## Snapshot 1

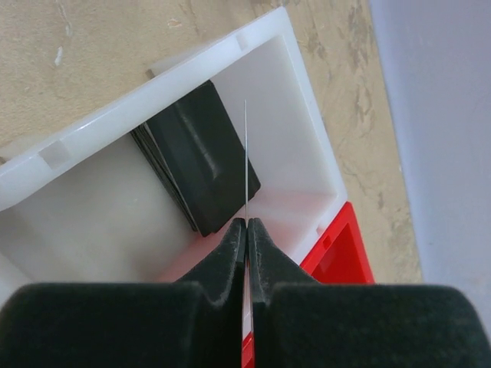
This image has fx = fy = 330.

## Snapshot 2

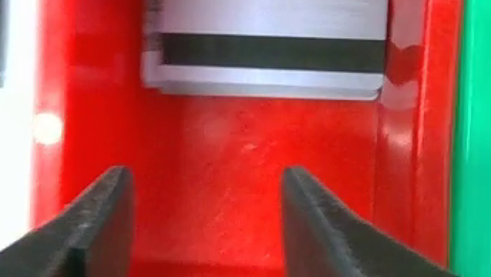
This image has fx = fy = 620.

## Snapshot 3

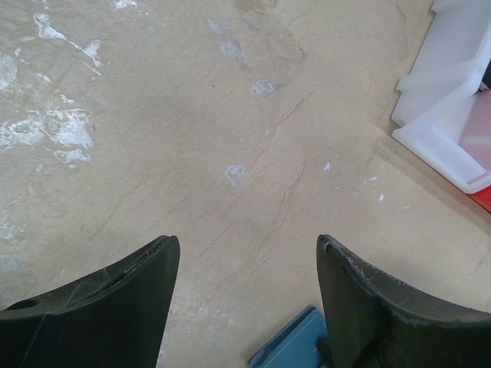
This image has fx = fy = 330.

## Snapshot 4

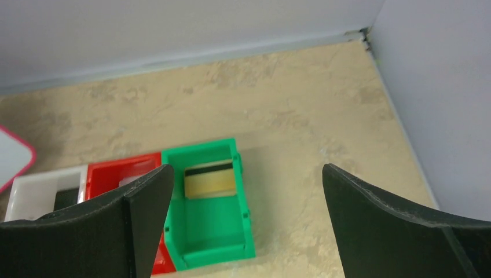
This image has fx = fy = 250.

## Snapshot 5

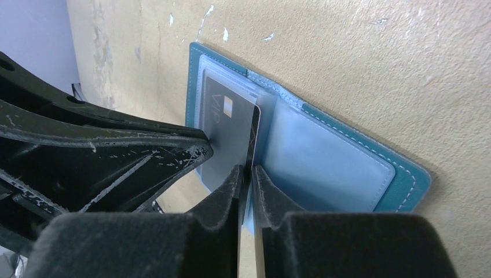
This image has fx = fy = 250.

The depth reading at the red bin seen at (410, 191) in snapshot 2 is 7.2 inches.
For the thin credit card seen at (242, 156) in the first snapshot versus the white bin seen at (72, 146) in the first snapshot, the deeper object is the thin credit card.
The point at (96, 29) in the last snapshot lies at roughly 14.0 inches from the camera.
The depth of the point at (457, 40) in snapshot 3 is 10.5 inches.
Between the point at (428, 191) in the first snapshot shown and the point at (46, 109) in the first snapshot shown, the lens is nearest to the point at (46, 109) in the first snapshot shown.
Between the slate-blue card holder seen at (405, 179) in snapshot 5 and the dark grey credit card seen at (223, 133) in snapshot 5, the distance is 4.0 inches.
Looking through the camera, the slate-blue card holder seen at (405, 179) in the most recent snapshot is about 3.6 inches away.
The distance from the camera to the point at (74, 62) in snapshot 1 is 6.7 inches.
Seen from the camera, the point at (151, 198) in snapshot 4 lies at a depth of 4.5 inches.
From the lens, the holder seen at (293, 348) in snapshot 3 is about 10.7 inches away.
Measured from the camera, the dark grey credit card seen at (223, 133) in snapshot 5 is 6.3 inches away.
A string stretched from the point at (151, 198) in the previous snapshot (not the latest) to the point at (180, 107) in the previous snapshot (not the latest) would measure 17.2 inches.
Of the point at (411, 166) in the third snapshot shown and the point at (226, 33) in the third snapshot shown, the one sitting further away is the point at (411, 166) in the third snapshot shown.
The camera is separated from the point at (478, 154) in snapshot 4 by 13.5 inches.
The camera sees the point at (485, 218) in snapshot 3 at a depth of 14.8 inches.
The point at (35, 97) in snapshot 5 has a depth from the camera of 5.0 inches.
